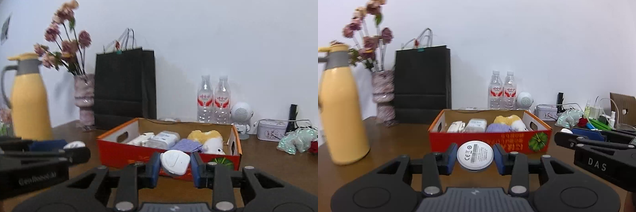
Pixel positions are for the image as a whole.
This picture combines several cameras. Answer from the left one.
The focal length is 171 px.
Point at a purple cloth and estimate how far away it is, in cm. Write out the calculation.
Pixel: (188, 145)
Endpoints: (175, 143), (202, 148)
Apparent size = sqrt((202 - 175)^2 + (148 - 143)^2) = 27 px
Real size ≈ 7.4 cm
Depth = focal length * real size / apparent size = 171 * 7.4 / 27 = 46.9 cm
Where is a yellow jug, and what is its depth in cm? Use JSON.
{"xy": [29, 109], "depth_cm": 34.4}
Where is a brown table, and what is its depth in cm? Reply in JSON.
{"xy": [278, 164], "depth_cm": 38.6}
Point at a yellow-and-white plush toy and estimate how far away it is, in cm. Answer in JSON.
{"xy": [209, 140], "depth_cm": 44.3}
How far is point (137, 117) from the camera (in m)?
0.624
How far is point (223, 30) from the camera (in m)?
0.592
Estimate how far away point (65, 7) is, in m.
0.420
